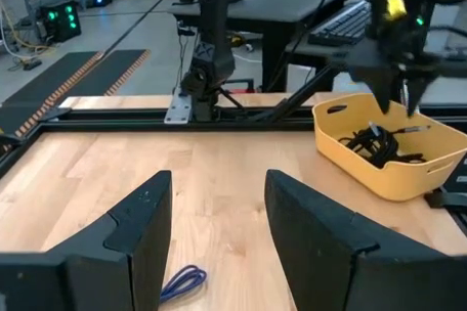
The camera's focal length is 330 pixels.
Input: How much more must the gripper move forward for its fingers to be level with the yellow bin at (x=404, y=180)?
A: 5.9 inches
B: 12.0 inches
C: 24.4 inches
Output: B
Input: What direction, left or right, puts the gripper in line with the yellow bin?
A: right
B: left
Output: A
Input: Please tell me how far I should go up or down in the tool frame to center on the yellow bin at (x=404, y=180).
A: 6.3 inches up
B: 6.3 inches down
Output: B
